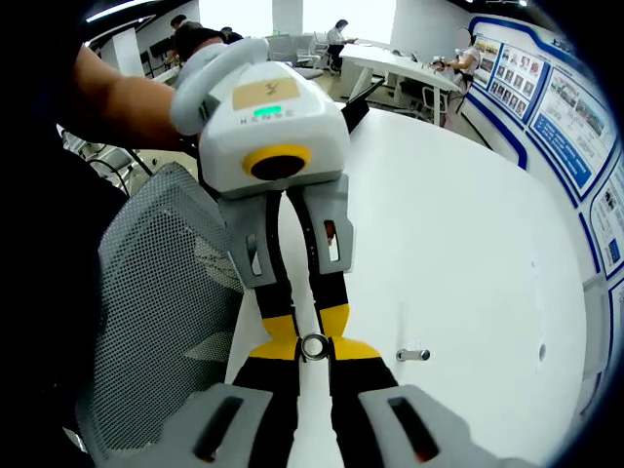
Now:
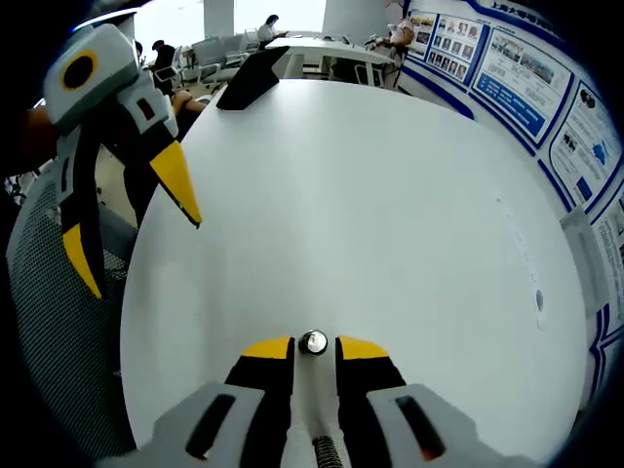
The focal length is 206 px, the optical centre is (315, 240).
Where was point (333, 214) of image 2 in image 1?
[423, 266]
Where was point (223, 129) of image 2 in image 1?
hidden
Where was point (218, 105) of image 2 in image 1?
hidden
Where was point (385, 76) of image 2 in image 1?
[450, 101]
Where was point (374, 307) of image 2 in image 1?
[437, 334]
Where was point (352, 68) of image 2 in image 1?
[420, 89]
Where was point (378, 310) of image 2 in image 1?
[438, 336]
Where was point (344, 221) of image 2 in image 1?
[429, 272]
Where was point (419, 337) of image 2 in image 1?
[457, 358]
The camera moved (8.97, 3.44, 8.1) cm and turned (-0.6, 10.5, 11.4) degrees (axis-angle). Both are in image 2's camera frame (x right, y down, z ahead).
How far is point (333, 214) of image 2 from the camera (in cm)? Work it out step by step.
Same point in image 1: (423, 266)
Lens distortion: too large to triangulate
Depth by eye ≈ 21.4 cm
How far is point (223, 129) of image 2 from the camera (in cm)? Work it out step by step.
Same point in image 1: hidden, so can't triangulate
Depth by eye ≈ 29.2 cm
